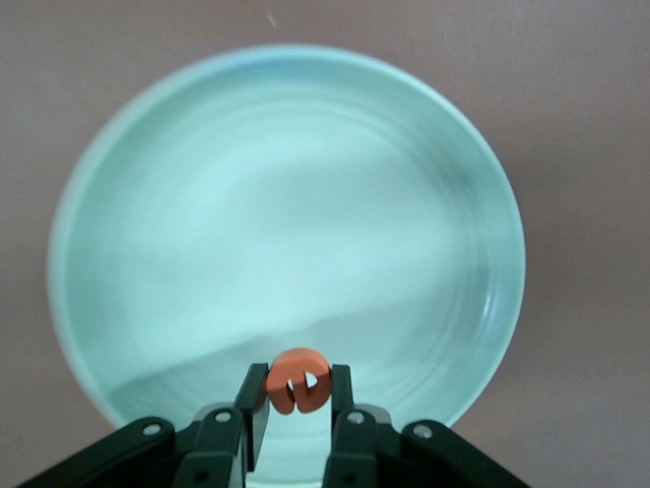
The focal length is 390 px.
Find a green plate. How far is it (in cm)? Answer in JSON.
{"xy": [285, 197], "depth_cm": 17.6}
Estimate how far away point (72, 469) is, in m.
0.092
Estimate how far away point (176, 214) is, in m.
0.172
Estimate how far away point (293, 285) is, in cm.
18.8
